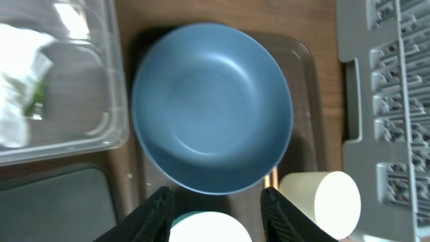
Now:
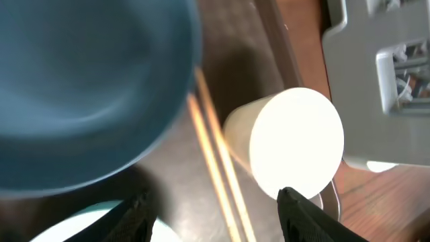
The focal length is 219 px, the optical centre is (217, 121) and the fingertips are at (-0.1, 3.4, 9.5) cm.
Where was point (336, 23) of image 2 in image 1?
[353, 138]
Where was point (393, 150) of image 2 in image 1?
[383, 229]
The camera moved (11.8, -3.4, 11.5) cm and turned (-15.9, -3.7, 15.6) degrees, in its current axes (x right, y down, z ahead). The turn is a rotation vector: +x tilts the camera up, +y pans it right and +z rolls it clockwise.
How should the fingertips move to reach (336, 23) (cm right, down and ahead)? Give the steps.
Same point in image 1: (353, 138)
Lens distortion: small
Without the rotation = (353, 138) rotated by (15.9, 3.7, -15.6) degrees = (371, 34)
Disparity in x = 371 - 336 = 35 px
Pixels from centre = 371 - 217 = 154 px
Depth = (focal length * move right - pixels from centre * move ahead) / disparity = (219 * 11.8 - 154 * 11.5) / 35 = (2584.2 - 1771) / 35 = 813.2 / 35 = 23.2 cm
Right of the camera ≈ 12.8 cm
Down from the camera ≈ -10.4 cm
Offset = (right, down, depth) - fingertips = (12.8, -10.4, 23.2) - (-0.1, 3.4, 9.5) = (12.9, -13.8, 13.7) cm
Would the fingertips close on that exact spot? no
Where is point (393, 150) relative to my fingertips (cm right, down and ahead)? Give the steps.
Same point in image 1: (383, 229)
Lens distortion: small
Without the rotation = (383, 229) rotated by (15.9, 3.7, -15.6) degrees = (409, 117)
Disparity in y = 117 - 150 = -33 px
Pixels from centre = 117 - 121 = -4 px
Depth = (focal length * move down - pixels from centre * move ahead) / disparity = (219 * (-3.4) - (-4) * 11.5) / (-33) = (-744.6 - (-46)) / (-33) = -698.6 / (-33) = 21.2 cm
Right of the camera ≈ 17.3 cm
Down from the camera ≈ 2.9 cm
Offset = (right, down, depth) - fingertips = (17.3, 2.9, 21.2) - (-0.1, 3.4, 9.5) = (17.4, -0.5, 11.7) cm
Would the fingertips close on that exact spot? no
